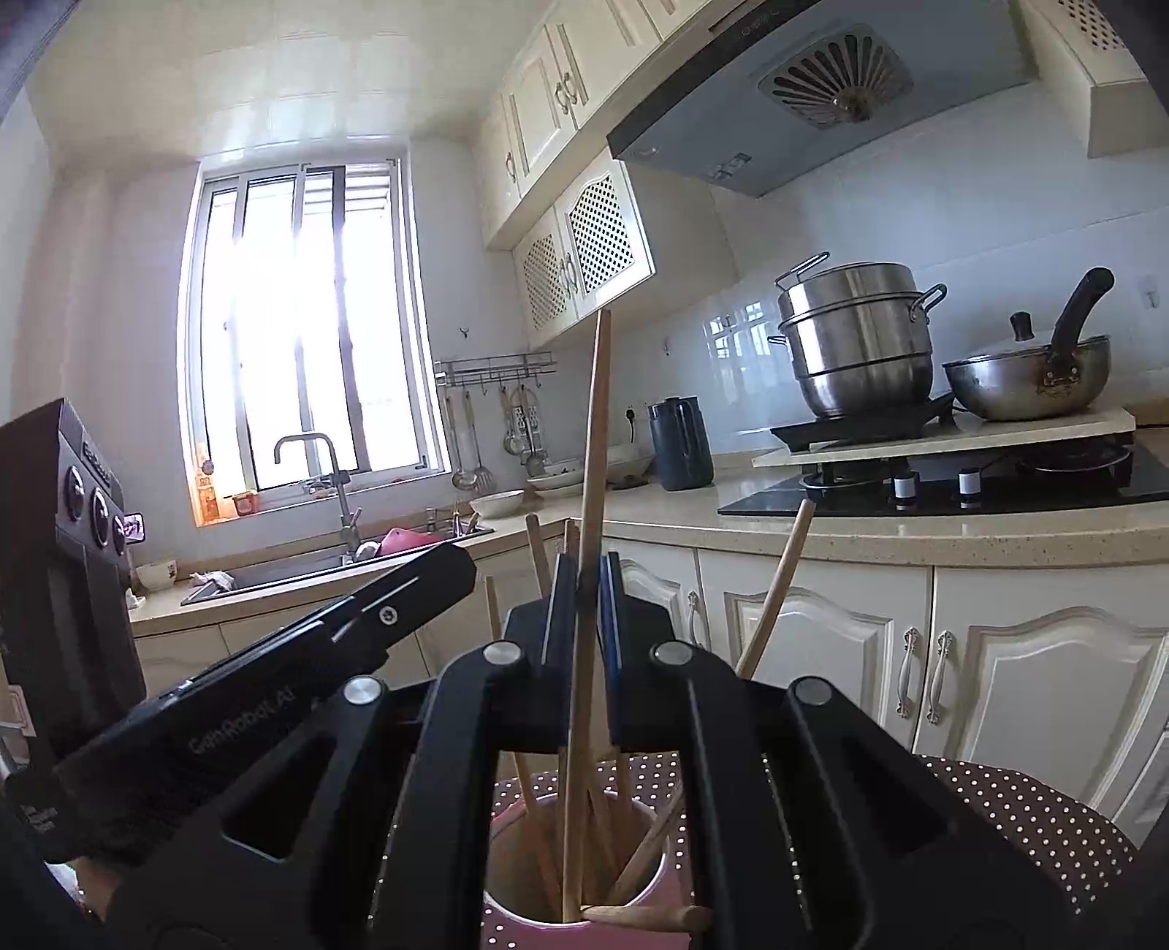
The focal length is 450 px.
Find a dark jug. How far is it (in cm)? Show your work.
Location: (676, 420)
Endpoints: (655, 447), (707, 439)
Size in the image = sqrt((707 - 655)^2 + (447 - 439)^2) = 53 px
True size: about 13.2 cm
Depth = focal length * true size / size in the image = 450 * 13.2 / 53 = 112.1 cm
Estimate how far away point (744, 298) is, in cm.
119.2
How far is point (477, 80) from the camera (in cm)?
123.0
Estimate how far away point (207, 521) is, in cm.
104.3
